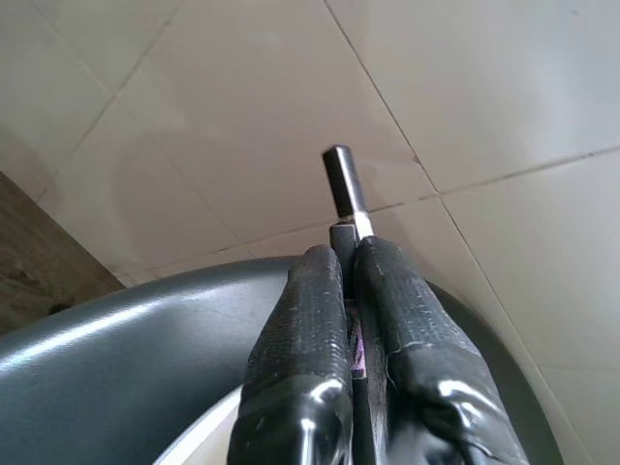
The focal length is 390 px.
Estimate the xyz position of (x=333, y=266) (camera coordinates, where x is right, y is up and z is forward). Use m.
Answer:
(0.005, -0.008, 0.081)

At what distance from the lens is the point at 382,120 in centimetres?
25.2

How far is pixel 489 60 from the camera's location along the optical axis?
0.644 feet

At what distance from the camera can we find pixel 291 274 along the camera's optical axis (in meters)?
0.080

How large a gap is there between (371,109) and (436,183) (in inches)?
2.62

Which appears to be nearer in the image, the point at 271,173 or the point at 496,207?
the point at 496,207

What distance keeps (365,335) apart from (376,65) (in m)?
0.193

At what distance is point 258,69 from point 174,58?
77mm

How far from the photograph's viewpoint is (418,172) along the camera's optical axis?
267 mm

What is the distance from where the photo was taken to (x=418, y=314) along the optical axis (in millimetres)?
64

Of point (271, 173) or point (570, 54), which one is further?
point (271, 173)

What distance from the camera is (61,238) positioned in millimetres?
735

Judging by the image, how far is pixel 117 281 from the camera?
0.791 metres

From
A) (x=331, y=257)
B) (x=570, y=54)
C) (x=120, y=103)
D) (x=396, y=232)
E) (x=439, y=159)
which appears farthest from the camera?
(x=120, y=103)

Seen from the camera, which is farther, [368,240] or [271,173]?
[271,173]

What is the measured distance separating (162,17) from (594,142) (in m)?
0.286

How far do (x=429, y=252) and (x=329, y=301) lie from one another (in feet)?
0.871

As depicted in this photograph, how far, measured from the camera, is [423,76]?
21.9 centimetres

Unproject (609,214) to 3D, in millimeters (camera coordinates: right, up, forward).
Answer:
(173, 9, 226)

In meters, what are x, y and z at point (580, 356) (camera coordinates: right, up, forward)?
(0.223, -0.103, 0.323)

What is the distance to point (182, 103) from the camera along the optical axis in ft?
1.097

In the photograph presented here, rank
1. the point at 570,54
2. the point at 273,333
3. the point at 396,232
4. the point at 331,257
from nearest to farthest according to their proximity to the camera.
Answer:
the point at 273,333
the point at 331,257
the point at 570,54
the point at 396,232

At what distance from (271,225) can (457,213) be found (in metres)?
0.188
